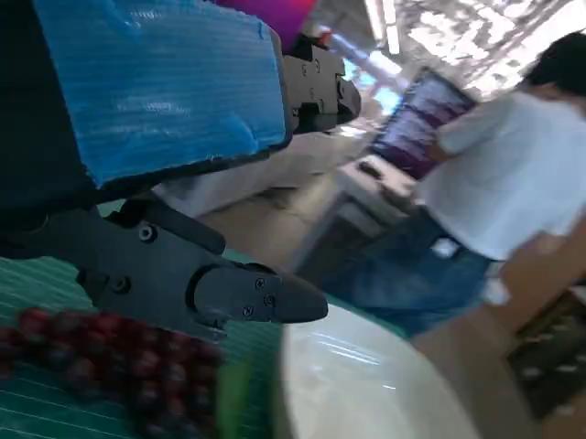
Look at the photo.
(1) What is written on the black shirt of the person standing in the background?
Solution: The shirt is white, not black
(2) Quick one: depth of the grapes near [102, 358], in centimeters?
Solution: 23.6 cm.
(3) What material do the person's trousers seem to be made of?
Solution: Blue denim
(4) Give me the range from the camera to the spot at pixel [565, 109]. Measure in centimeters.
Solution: 87.5 cm.
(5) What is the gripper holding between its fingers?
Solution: The gripper isn't holding anything.
